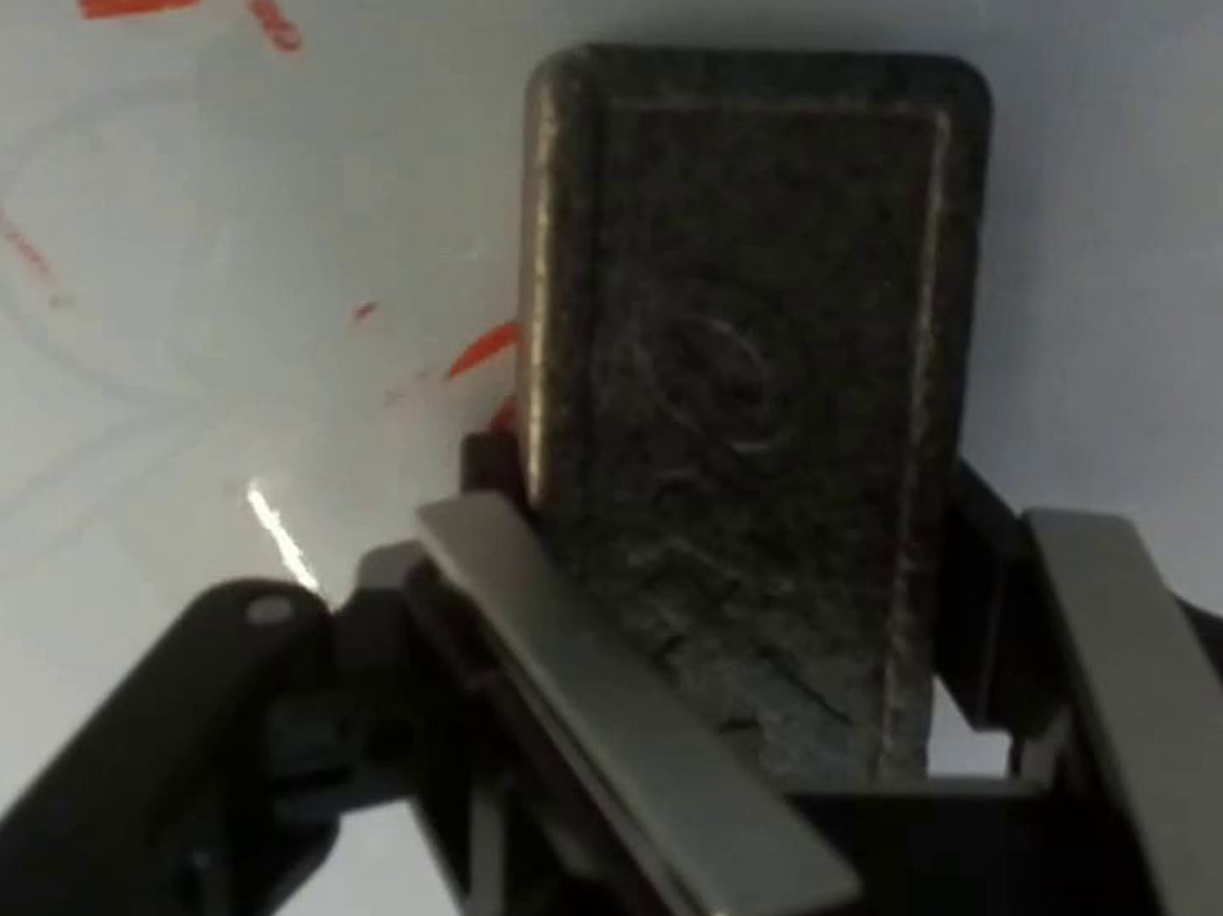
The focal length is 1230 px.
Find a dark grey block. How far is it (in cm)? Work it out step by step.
Pixel: (756, 180)
Edges: (519, 404), (956, 424)
Span in pixels = √((956 - 519)² + (424 - 404)²) = 437 px
Physical span ≈ 5.0 cm
Distance = focal length · physical span / span in pixels = 1230 · 5.0 / 437 = 14.1 cm
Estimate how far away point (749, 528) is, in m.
0.143
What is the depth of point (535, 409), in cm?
14.2
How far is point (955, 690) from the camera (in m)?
0.147
